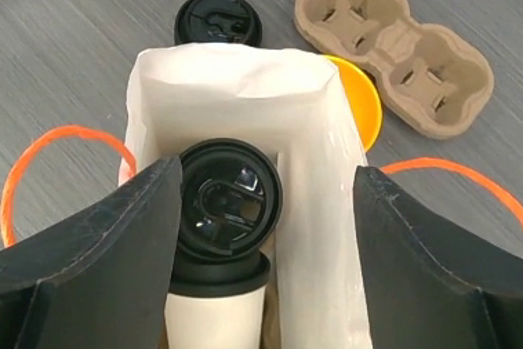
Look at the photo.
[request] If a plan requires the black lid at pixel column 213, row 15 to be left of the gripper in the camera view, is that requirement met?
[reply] Yes.
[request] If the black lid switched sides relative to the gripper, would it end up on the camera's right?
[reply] Yes.
